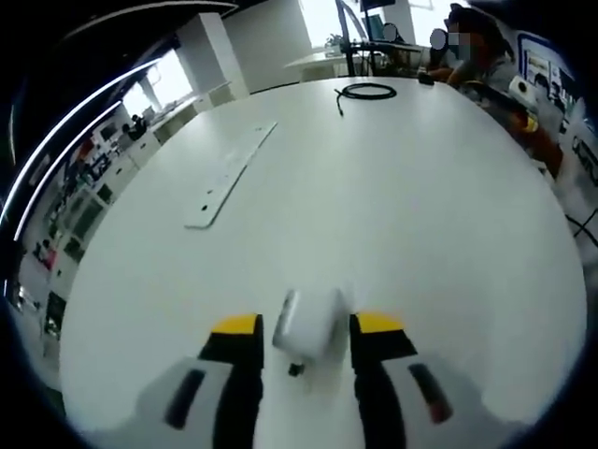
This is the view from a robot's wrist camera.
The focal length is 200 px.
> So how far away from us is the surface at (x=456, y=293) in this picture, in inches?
That's 4.5 in.
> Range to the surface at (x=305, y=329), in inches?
3.6 in or so.
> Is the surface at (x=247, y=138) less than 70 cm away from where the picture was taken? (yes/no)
Yes
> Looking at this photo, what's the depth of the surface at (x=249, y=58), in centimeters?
The depth is 352.8 cm.
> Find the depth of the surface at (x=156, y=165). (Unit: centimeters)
The surface at (x=156, y=165) sits about 49.3 cm away.
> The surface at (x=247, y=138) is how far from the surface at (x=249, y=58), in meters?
roughly 5.217 m
